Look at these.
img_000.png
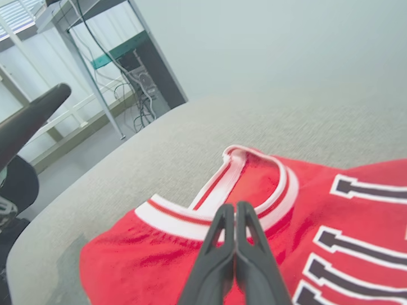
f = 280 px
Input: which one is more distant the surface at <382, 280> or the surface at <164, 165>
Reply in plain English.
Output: The surface at <164, 165> is the more distant one.
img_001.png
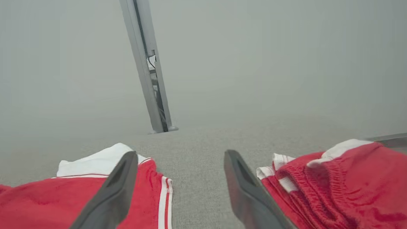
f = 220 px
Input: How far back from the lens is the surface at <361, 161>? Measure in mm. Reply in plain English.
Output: 247 mm or so.
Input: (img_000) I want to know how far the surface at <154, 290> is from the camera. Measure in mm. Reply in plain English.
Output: Depth: 151 mm.
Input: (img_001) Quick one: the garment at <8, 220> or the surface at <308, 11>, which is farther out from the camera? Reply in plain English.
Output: It would be the surface at <308, 11>.
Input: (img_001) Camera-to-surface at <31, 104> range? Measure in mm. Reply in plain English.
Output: 588 mm from the camera.
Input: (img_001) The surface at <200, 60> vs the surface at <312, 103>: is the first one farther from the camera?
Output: no
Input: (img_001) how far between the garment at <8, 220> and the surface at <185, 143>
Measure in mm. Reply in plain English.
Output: About 272 mm apart.
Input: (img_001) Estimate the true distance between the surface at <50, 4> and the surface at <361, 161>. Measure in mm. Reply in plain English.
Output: ~671 mm
